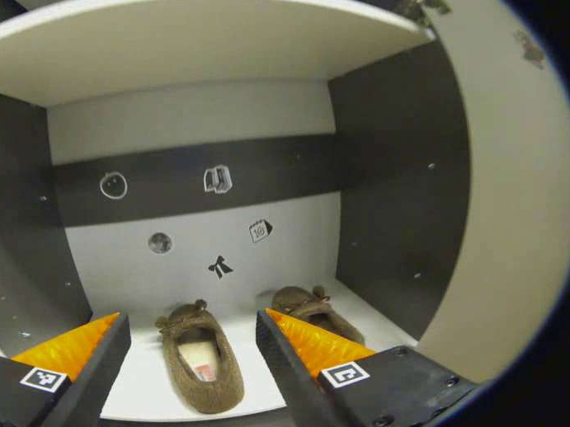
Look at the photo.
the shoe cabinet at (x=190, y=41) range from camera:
20 cm
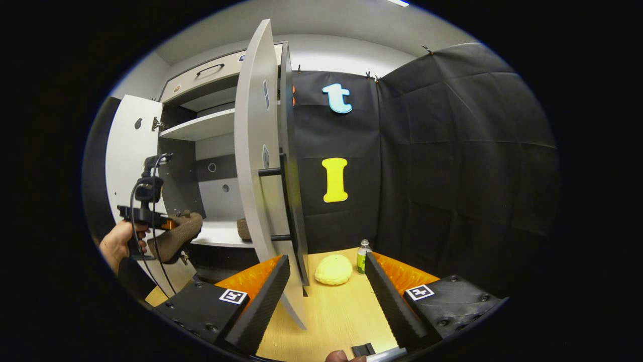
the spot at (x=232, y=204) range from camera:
69 cm
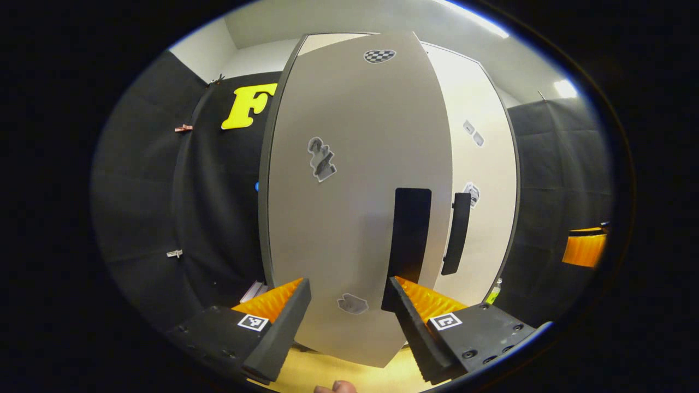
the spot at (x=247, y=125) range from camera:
68 cm
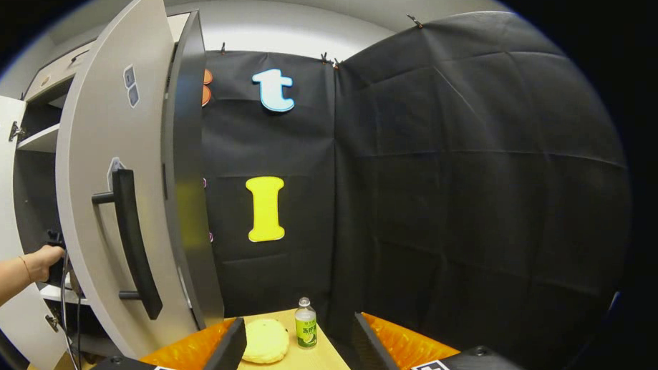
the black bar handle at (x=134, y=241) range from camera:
12 cm
